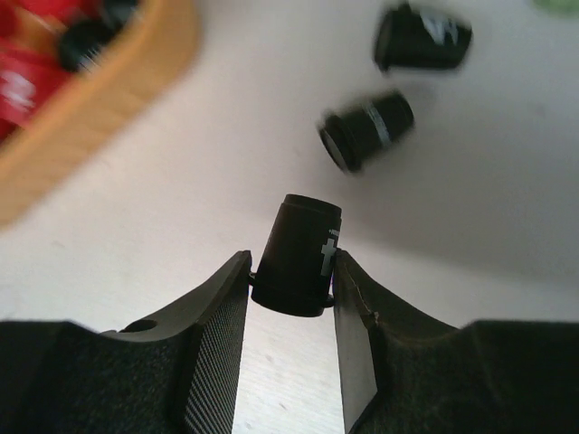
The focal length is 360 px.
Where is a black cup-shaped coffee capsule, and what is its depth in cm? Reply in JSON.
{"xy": [292, 278], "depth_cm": 13.0}
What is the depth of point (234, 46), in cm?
21.4
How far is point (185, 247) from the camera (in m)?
0.22
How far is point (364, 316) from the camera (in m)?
0.08
